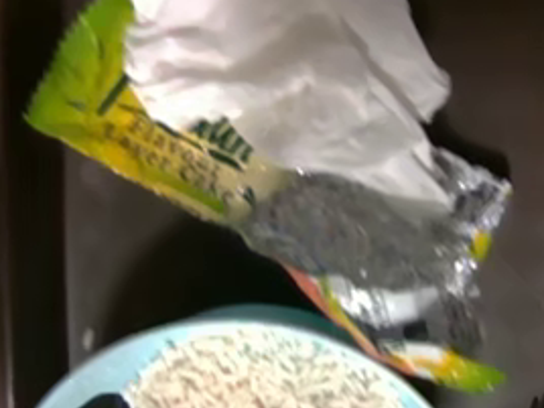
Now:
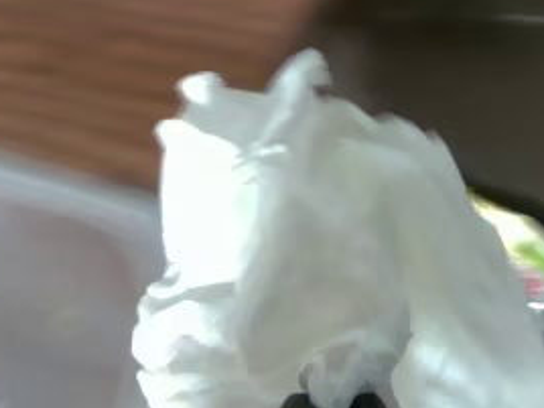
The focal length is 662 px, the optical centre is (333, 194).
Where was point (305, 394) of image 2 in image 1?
on the gripper
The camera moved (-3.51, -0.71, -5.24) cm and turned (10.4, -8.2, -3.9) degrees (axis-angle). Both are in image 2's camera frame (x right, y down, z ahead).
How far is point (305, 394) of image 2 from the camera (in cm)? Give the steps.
Match in image 1: it moves with the camera, so can't triangulate
Depth by eye: about 8.9 cm
